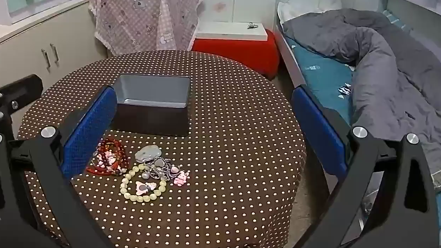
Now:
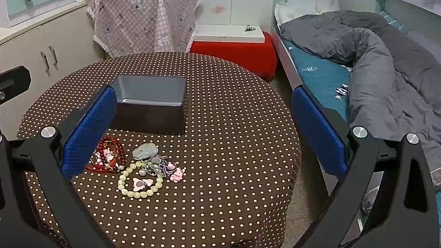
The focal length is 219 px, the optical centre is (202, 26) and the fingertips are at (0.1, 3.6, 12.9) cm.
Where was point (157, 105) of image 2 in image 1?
[160, 107]
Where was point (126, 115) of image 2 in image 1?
[127, 115]
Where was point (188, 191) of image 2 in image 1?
[192, 195]
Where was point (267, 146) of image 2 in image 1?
[272, 148]
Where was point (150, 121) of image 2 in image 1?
[150, 121]
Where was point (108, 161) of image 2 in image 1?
[110, 164]
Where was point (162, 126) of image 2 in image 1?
[165, 128]
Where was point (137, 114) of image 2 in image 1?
[138, 114]
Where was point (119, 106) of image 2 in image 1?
[120, 106]
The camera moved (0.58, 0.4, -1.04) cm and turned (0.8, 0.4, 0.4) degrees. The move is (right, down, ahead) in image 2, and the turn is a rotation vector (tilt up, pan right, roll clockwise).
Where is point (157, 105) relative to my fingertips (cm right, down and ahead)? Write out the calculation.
Same point in image 1: (160, 107)
Lens distortion: small
With the camera's turn undone = (160, 107) rotated by (-0.8, -0.4, -0.4) degrees = (159, 111)
Shift in y = 111 - 105 = 6 px, too small to triangulate
Depth by eye: about 32.0 cm
Right of the camera: about -7.1 cm
Down from the camera: about 12.4 cm
Offset = (right, down, depth) - fingertips = (-7.1, 12.4, 32.0) - (0.1, 3.6, 12.9) = (-7.2, 8.8, 19.1) cm
Between the fingers? no
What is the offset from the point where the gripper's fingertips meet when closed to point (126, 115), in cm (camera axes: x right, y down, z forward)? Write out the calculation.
Same point in image 1: (127, 115)
Lens distortion: too large to triangulate
Depth by eye: about 32.9 cm
Right of the camera: about -12.7 cm
Down from the camera: about 14.9 cm
Offset = (right, down, depth) - fingertips = (-12.7, 14.9, 32.9) - (0.1, 3.6, 12.9) = (-12.8, 11.3, 20.0) cm
Between the fingers? no
